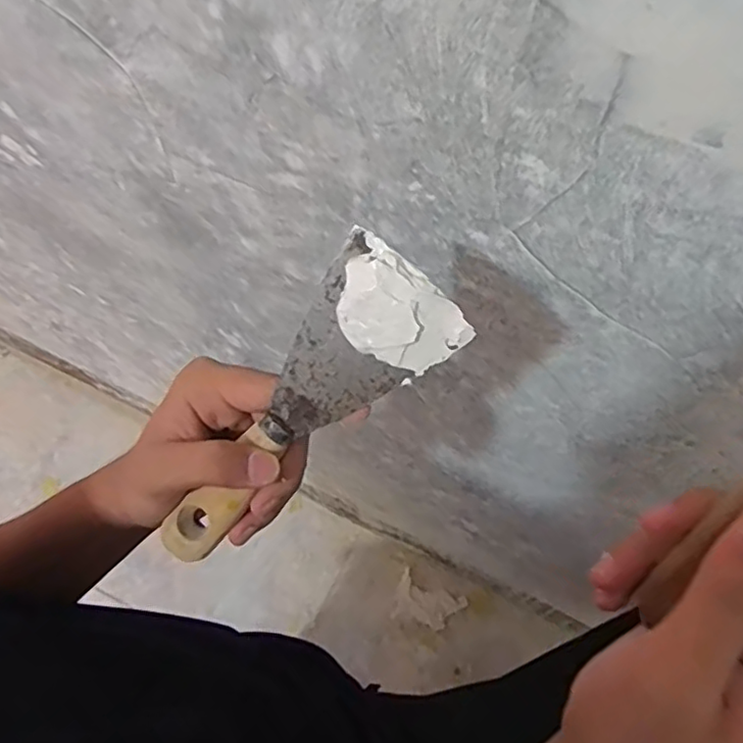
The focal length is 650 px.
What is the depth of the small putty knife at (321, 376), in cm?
30.9
